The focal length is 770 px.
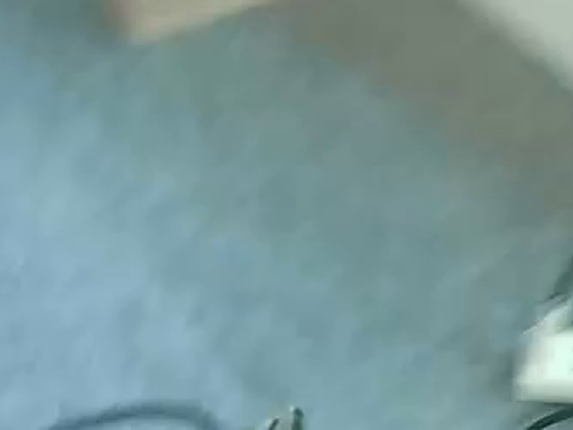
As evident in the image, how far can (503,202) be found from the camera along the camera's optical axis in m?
0.461

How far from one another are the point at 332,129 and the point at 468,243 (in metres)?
0.119

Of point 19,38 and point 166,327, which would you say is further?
point 19,38

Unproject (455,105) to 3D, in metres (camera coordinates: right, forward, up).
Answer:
(0.111, 0.512, 0.072)

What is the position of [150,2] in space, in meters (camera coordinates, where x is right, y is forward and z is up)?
(-0.090, 0.553, 0.141)

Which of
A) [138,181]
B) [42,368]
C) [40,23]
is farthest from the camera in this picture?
[40,23]

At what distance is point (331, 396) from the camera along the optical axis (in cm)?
38.6

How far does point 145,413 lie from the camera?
38.5cm

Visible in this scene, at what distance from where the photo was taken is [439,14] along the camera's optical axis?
569 mm

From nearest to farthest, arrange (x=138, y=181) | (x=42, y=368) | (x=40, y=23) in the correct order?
(x=42, y=368) → (x=138, y=181) → (x=40, y=23)

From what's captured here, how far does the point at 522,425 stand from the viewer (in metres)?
0.371

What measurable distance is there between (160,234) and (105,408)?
0.353ft

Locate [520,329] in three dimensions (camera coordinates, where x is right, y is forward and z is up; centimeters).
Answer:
(12.6, 40.6, -6.1)

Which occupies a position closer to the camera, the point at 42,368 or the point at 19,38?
the point at 42,368

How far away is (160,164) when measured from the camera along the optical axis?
48.6 centimetres

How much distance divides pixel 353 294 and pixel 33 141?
22.1cm

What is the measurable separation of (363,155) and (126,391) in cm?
20.3

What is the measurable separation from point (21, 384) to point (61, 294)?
53 millimetres

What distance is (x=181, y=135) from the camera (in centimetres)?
50.2

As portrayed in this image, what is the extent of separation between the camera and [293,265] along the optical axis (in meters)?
0.436

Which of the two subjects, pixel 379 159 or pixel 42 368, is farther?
pixel 379 159

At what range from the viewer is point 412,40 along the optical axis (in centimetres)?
55.2

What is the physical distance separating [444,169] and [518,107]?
76mm
